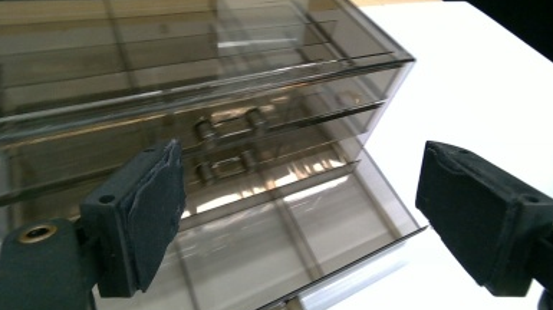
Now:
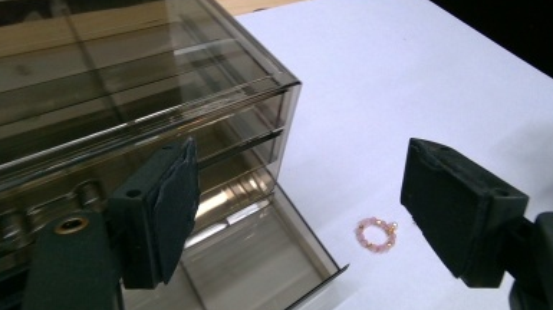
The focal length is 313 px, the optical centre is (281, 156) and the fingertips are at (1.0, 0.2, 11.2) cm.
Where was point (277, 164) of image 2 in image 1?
[367, 135]
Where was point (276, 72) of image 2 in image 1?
[393, 49]
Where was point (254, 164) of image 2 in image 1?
[343, 133]
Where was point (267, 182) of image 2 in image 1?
[353, 152]
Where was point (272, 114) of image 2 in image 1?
[376, 87]
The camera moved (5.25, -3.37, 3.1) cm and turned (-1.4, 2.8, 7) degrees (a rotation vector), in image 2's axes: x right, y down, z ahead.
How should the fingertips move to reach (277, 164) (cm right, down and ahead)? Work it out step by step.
Same point in image 1: (367, 135)
Lens distortion: small
With the camera's turn undone = (367, 135) rotated by (1.4, -2.8, -7) degrees = (347, 118)
Disparity in x = 347 - 277 = 70 px
Pixels from centre = 347 - 281 = 66 px
Depth = (focal length * move right - pixels from centre * move ahead) / disparity = (313 * 5.25 - 66 * 3.1) / 70 = (1643.25 - 204.6) / 70 = 1438.65 / 70 = 20.6 cm
Right of the camera = (x - centre x) * depth / focal length = (277 - 281) * 20.6 / 313 = -0.3 cm
Down from the camera = (y - centre y) * depth / focal length = (164 - 156) * 20.6 / 313 = 0.5 cm
From the fingertips = (right, down, depth) - fingertips = (-0.3, 0.5, 20.6) - (1.0, 0.2, 11.2) = (-1.3, 0.3, 9.4) cm
Between the fingers? no
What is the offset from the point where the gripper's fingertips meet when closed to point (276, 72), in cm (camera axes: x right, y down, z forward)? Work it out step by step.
Same point in image 1: (393, 49)
Lens distortion: small
With the camera's turn undone = (393, 49) rotated by (1.4, -2.8, -7) degrees = (363, 30)
Disparity in x = 363 - 276 = 87 px
Pixels from centre = 363 - 281 = 82 px
Depth = (focal length * move right - pixels from centre * move ahead) / disparity = (313 * 5.25 - 82 * 3.1) / 87 = (1643.25 - 254.2) / 87 = 1389.05 / 87 = 16.0 cm
Right of the camera = (x - centre x) * depth / focal length = (276 - 281) * 16.0 / 313 = -0.3 cm
Down from the camera = (y - centre y) * depth / focal length = (72 - 156) * 16.0 / 313 = -4.3 cm
From the fingertips = (right, down, depth) - fingertips = (-0.3, -4.3, 16.0) - (1.0, 0.2, 11.2) = (-1.3, -4.5, 4.8) cm
Between the fingers? no
